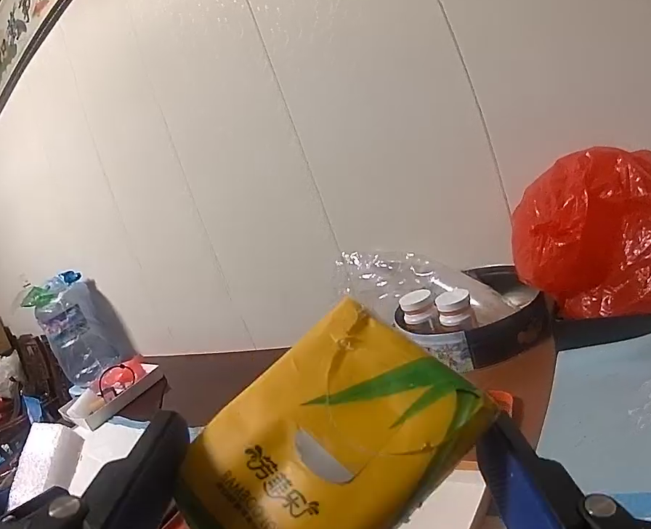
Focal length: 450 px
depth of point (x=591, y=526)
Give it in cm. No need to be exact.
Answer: 6 centimetres
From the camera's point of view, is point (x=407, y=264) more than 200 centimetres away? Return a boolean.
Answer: false
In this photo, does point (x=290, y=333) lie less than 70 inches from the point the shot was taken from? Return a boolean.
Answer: true
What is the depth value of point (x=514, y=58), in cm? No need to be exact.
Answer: 68 centimetres
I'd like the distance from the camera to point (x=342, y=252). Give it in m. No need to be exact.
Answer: 1.02 metres
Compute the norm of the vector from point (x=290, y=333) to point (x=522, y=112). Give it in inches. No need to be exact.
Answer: 32 inches
